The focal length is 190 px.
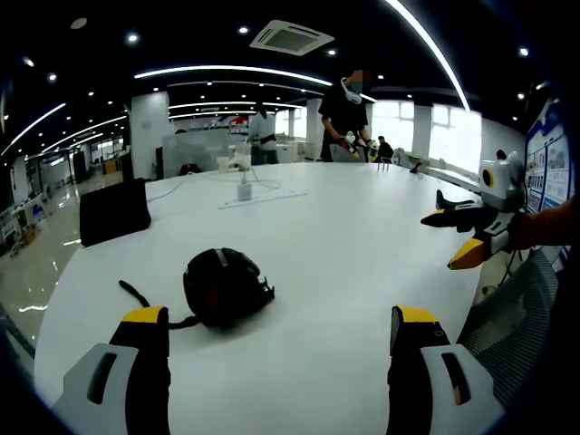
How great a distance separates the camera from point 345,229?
44.1 centimetres

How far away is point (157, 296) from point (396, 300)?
1.194 ft

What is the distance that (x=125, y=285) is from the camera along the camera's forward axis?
22.6 cm

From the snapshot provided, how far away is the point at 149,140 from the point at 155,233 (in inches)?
219.62

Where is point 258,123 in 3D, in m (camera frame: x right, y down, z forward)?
(-0.444, -1.645, 2.946)

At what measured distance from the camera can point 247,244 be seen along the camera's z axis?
377 mm

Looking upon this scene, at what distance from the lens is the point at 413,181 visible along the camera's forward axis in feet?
3.540

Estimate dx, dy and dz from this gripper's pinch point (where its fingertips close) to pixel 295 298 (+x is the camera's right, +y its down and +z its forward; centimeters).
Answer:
(1.2, 5.1, 13.7)

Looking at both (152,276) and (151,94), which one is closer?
(152,276)

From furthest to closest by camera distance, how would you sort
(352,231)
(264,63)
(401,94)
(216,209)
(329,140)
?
1. (401,94)
2. (264,63)
3. (329,140)
4. (216,209)
5. (352,231)

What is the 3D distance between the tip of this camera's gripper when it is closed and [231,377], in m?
0.123

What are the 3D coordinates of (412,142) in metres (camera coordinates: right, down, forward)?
(3.766, -2.289, 4.380)

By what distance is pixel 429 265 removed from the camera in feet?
0.982

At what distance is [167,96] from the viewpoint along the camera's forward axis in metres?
3.951

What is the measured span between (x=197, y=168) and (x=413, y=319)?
1236 mm

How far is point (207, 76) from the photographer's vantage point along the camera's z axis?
11.958 ft

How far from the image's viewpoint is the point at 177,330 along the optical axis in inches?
7.30

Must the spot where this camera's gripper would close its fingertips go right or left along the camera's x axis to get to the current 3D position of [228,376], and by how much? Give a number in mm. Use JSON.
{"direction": "left", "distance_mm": 62}

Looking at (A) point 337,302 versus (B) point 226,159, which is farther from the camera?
(B) point 226,159

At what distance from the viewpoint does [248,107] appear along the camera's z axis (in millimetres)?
5791

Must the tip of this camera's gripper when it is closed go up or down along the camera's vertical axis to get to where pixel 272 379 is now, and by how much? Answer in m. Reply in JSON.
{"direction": "down", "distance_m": 0.103}

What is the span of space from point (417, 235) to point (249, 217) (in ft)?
1.473

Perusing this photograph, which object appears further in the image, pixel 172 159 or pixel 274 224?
pixel 172 159

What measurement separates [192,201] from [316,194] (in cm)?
44.0

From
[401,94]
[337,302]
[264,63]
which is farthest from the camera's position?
[401,94]

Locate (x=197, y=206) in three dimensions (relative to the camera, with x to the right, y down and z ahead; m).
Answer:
(-0.276, -0.045, 0.558)

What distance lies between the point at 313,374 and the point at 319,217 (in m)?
0.393
